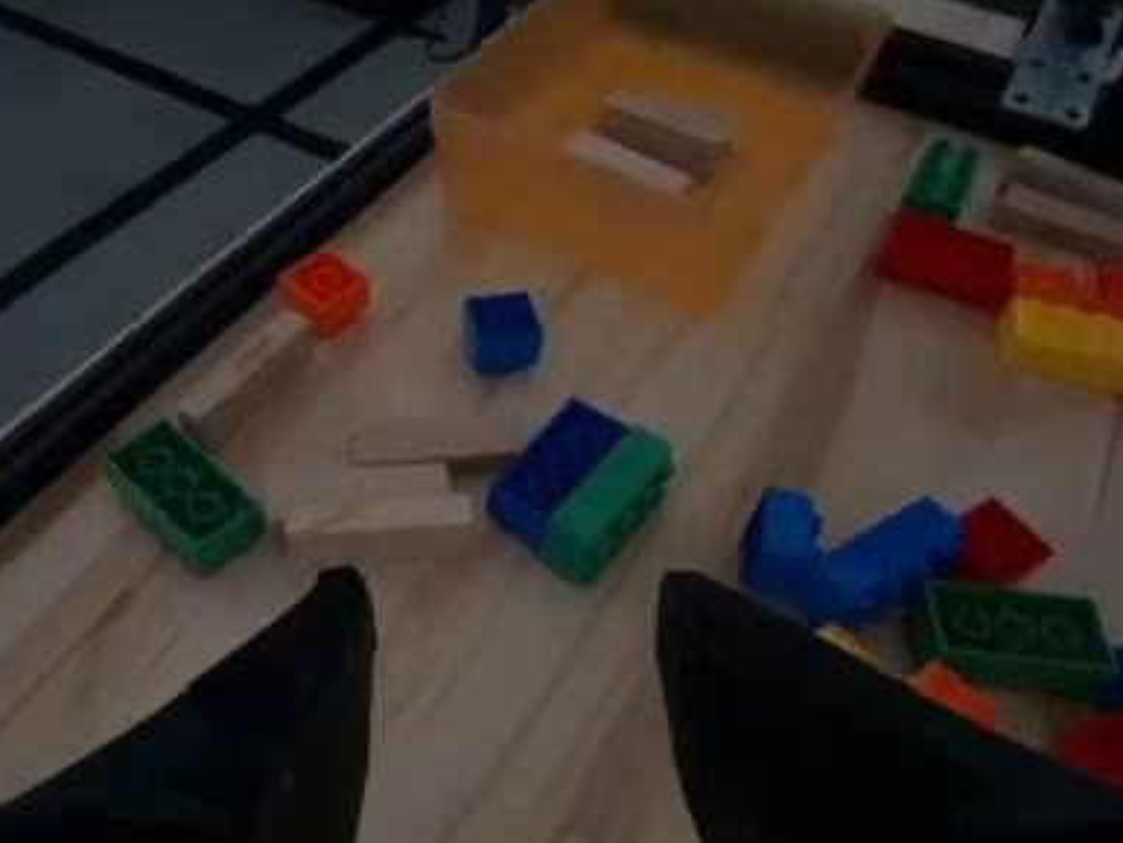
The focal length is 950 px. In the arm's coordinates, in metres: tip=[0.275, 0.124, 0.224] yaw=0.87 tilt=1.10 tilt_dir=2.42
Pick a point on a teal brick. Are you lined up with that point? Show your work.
Teal brick: at (614, 500)
Going straight down, the gripper lands: below the image
Error right in the image ≈ 0.064 m
Error up in the image ≈ 0.180 m
Image right, in the arm's axes = (cos(yaw), sin(yaw)) = (cos(0.87), sin(0.87)) = (0.645, 0.764)
Image up, in the arm's axes = (-sin(yaw), cos(yaw)) = (-0.764, 0.645)
Move = error right × image right + error up × image up = 0.064 × (0.645, 0.764) + 0.180 × (-0.764, 0.645) = (-0.096, 0.165) m
New position = tip + move = (0.275, 0.124) + (-0.096, 0.165) = (0.179, 0.289) m
Length of the move = √((-0.096)² + 0.165²) = 0.191 m
Lined up (within 0.02 m)? 0.191 ≥ 0.02, so no
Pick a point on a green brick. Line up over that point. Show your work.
Green brick: at (173, 482)
Going straight down, the gripper lands: below the image
Error right in the image ≈ -0.111 m
Error up in the image ≈ 0.192 m
Image right, in the arm's axes = (cos(yaw), sin(yaw)) = (cos(0.87), sin(0.87)) = (0.645, 0.764)
Image up, in the arm's axes = (-sin(yaw), cos(yaw)) = (-0.764, 0.645)
Move = error right × image right + error up × image up = -0.111 × (0.645, 0.764) + 0.192 × (-0.764, 0.645) = (-0.218, 0.039) m
New position = tip + move = (0.275, 0.124) + (-0.218, 0.039) = (0.057, 0.163) m
Length of the move = √((-0.218)² + 0.039²) = 0.221 m
Lined up already (within 0.02 m)? 0.221 ≥ 0.02, so no
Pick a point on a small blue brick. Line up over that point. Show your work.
Small blue brick: at (503, 331)
Going straight down, the gripper lands: below the image
Error right in the image ≈ 0.025 m
Error up in the image ≈ 0.282 m
Image right, in the arm's axes = (cos(yaw), sin(yaw)) = (cos(0.87), sin(0.87)) = (0.645, 0.764)
Image up, in the arm's axes = (-sin(yaw), cos(yaw)) = (-0.764, 0.645)
Move = error right × image right + error up × image up = 0.025 × (0.645, 0.764) + 0.282 × (-0.764, 0.645) = (-0.199, 0.201) m
New position = tip + move = (0.275, 0.124) + (-0.199, 0.201) = (0.076, 0.325) m
Length of the move = √((-0.199)² + 0.201²) = 0.283 m
Lined up already (within 0.02 m)? 0.283 ≥ 0.02, so no
